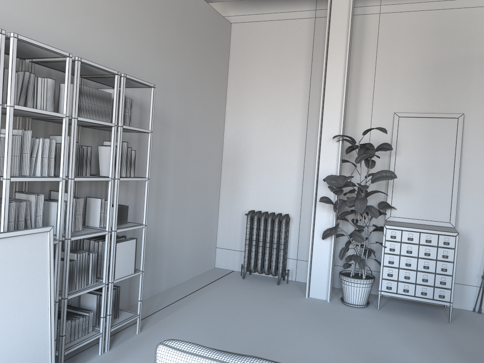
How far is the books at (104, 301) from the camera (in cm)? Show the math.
Endpoints: (99, 289), (97, 325)
True size ≈ 31.1 cm
Apparent size = sqrt((99 - 97)^2 + (325 - 289)^2) = 36 px
Focal length ≈ 420 px
Depth = focal length * true size / apparent size = 420 * 31.1 / 36 = 362.8 cm
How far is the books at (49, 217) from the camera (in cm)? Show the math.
Endpoints: (55, 200), (53, 235)
True size ≈ 25.2 cm
Apparent size = sqrt((55 - 53)^2 + (235 - 200)^2) = 35 px
Depth = focal length * true size / apparent size = 420 * 25.2 / 35 = 302.4 cm
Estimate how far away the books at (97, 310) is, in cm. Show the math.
Endpoints: (94, 290), (99, 325)
True size ≈ 29.4 cm
Apparent size = sqrt((99 - 94)^2 + (325 - 290)^2) = 35 px
Depth = focal length * true size / apparent size = 420 * 29.4 / 35 = 352.8 cm
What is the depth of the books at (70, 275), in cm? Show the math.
Endpoints: (70, 259), (68, 291)
True size ≈ 23.9 cm
Apparent size = sqrt((70 - 68)^2 + (291 - 259)^2) = 32 px
Depth = focal length * true size / apparent size = 420 * 23.9 / 32 = 313.7 cm
